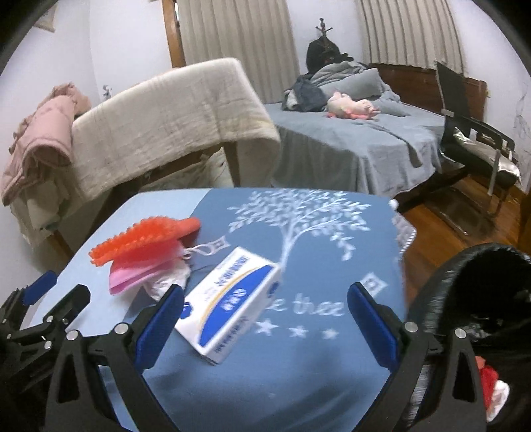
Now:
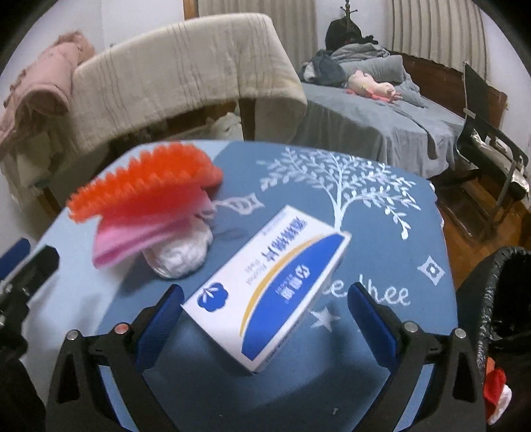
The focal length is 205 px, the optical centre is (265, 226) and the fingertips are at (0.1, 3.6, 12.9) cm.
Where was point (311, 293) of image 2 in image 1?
[244, 307]
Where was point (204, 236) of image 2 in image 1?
[183, 272]
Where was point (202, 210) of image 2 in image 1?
[181, 254]
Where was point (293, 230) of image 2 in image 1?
[238, 264]
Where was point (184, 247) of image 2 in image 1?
[169, 280]
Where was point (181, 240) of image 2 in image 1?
[167, 276]
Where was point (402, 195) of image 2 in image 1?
[352, 220]
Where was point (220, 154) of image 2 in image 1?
[200, 203]
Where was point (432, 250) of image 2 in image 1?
[376, 266]
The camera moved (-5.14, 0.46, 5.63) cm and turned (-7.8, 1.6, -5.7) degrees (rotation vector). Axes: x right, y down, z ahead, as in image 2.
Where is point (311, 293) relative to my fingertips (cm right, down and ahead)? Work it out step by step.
Same point in image 1: (244, 307)
Lens distortion: too large to triangulate
Depth ≈ 10.4 cm
Right of the camera ≈ 2.5 cm
Down from the camera ≈ 3.6 cm
Offset = (right, down, depth) − fingertips = (2.5, 3.6, 10.4) − (0.1, 3.6, 12.9) = (2.4, 0.0, -2.5) cm
Between the fingers? maybe
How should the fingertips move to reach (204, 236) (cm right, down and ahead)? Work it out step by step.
Same point in image 1: (183, 272)
Lens distortion: too large to triangulate
Depth ≈ 15.2 cm
Right of the camera ≈ -4.7 cm
Down from the camera ≈ 0.8 cm
Offset = (right, down, depth) − fingertips = (-4.7, 0.8, 15.2) − (0.1, 3.6, 12.9) = (-4.8, -2.8, 2.3) cm
Between the fingers? no
